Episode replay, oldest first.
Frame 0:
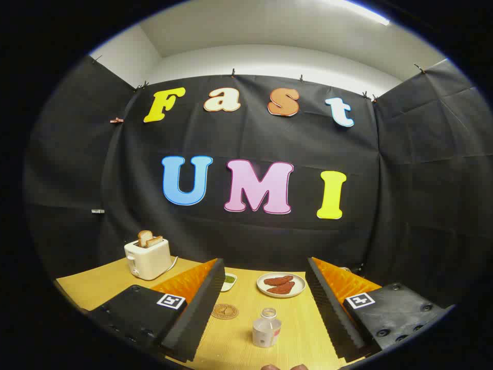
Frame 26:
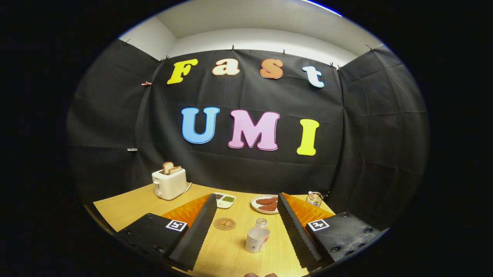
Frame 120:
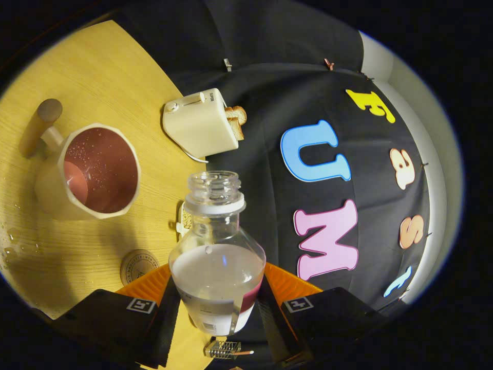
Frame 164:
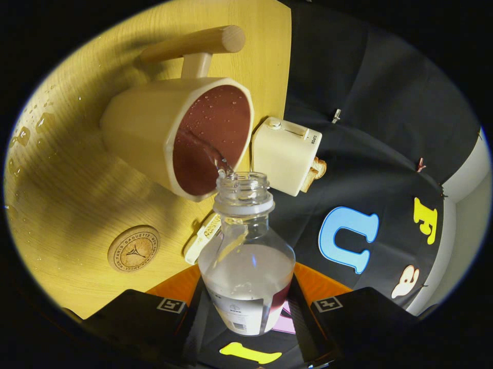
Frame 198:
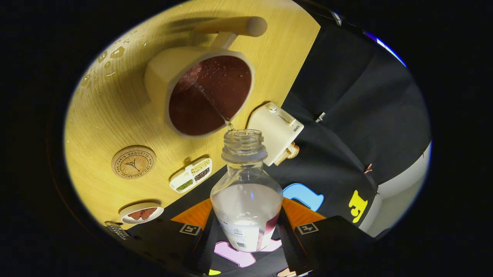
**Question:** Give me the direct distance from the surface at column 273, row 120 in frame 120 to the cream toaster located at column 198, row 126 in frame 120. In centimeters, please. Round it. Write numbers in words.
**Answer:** forty-six centimetres

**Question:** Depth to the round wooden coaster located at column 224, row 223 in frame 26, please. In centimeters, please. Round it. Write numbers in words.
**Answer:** forty centimetres

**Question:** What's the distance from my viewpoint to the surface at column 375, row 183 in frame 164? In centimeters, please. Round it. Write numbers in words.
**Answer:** sixty-nine centimetres

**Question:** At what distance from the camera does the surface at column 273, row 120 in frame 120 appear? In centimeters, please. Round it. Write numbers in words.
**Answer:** seventy-one centimetres

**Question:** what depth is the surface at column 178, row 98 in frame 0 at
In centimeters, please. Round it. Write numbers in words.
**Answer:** ninety-five centimetres

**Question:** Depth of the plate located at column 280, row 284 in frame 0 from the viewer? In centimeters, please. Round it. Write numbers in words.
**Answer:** fifty-five centimetres

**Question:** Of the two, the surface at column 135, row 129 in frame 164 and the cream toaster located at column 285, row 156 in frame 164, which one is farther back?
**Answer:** the cream toaster located at column 285, row 156 in frame 164

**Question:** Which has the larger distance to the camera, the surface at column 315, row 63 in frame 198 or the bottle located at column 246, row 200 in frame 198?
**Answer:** the surface at column 315, row 63 in frame 198

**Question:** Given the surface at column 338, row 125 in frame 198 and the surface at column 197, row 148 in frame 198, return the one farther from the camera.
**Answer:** the surface at column 338, row 125 in frame 198

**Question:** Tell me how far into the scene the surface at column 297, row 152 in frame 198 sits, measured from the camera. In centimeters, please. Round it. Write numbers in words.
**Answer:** forty-five centimetres

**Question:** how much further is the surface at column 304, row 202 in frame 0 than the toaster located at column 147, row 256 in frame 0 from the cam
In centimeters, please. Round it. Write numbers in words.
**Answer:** thirty-two centimetres

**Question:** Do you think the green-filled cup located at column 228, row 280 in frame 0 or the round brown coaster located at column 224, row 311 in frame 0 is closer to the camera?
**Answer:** the round brown coaster

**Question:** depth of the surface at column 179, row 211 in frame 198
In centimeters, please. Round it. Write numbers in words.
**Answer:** forty-five centimetres

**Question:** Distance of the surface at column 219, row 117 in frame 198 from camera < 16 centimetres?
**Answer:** yes

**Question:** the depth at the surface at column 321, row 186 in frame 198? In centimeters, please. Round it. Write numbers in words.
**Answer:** sixty-six centimetres

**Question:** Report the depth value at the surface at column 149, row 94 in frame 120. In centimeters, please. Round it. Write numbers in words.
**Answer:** thirty-four centimetres

